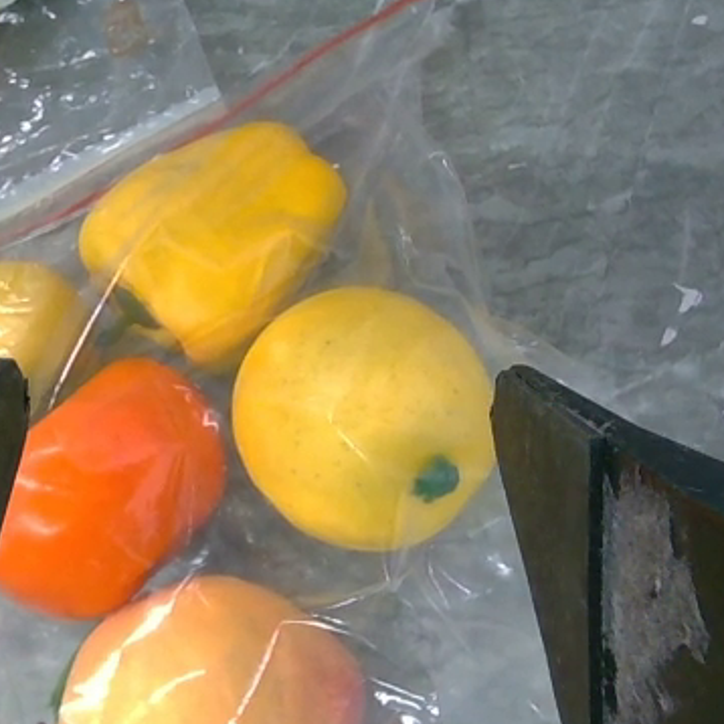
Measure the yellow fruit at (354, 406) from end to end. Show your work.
Real size ≈ 7.6 cm
Opposite edges: (272, 324), (458, 510)
Apparent size = √((458 - 272)² + (510 - 324)²) = 263 px
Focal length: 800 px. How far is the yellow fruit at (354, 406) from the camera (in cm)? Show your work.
Depth = focal length · real size / apparent size = 800 · 7.6 / 263 = 23.1 cm
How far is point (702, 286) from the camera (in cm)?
28.5
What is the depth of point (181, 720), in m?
0.206
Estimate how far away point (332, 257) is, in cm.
31.2
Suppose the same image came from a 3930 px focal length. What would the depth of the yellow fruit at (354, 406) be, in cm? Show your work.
Depth = focal length · real size / apparent size = 3930 · 7.6 / 263 = 113.6 cm
